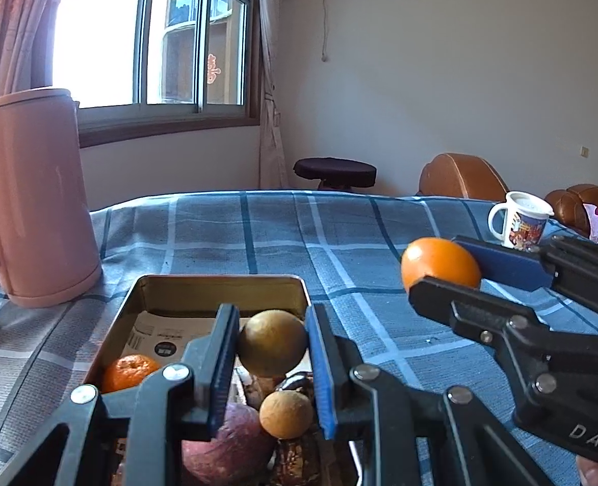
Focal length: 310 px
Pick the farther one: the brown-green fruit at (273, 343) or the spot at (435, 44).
I'd go with the spot at (435, 44).

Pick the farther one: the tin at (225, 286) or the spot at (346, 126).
I'd go with the spot at (346, 126).

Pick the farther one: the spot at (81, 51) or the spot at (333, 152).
I'd go with the spot at (333, 152).

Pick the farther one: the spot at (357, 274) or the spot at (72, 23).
I'd go with the spot at (72, 23).

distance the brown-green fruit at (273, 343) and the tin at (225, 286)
Best guess: 17.5 cm.

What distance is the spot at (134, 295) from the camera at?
About 23.5 cm from the camera.

